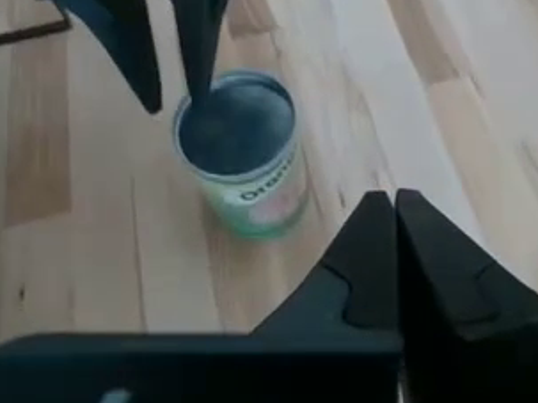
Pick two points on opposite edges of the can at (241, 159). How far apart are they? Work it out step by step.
Real span ≈ 5.9 cm
Endpoints: (201, 186), (295, 126)
Span in the image = √((295 − 201)² + (186 − 126)²) = 112 px
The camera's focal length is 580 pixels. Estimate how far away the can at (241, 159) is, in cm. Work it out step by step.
Distance from the camera = focal length × real span ÷ span in the image = 580 × 5.9 ÷ 112 = 30.6 cm
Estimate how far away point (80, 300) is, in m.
0.37
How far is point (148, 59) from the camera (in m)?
0.30
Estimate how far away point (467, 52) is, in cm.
45.3
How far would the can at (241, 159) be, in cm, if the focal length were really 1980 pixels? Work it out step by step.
Distance from the camera = focal length × real span ÷ span in the image = 1980 × 5.9 ÷ 112 = 104.3 cm
